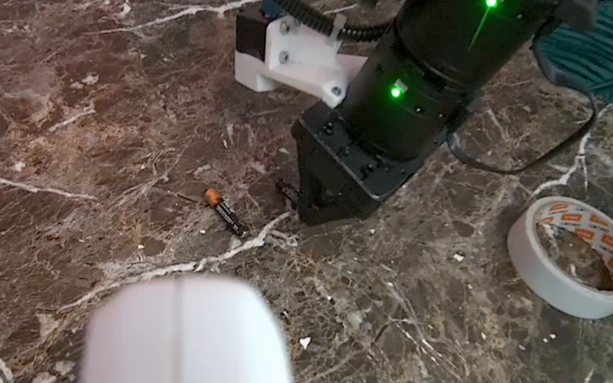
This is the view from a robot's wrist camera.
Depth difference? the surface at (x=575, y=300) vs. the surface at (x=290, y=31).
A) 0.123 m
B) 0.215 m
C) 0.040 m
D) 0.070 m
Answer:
D
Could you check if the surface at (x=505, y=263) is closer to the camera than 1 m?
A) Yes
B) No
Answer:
A
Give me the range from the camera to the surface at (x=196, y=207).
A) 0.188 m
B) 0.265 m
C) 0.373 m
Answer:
C
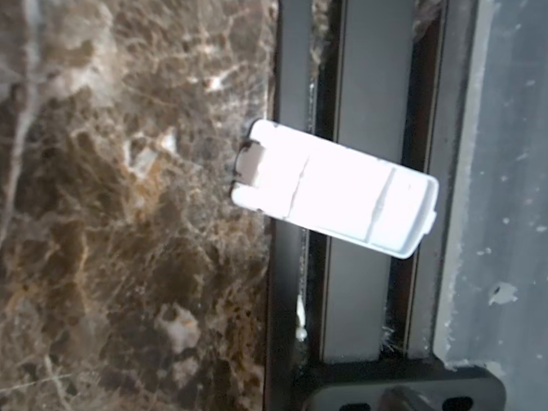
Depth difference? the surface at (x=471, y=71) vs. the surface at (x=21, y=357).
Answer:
0.021 m
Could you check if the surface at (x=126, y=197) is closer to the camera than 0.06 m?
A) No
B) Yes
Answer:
A
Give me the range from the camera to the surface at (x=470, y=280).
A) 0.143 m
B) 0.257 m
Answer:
A
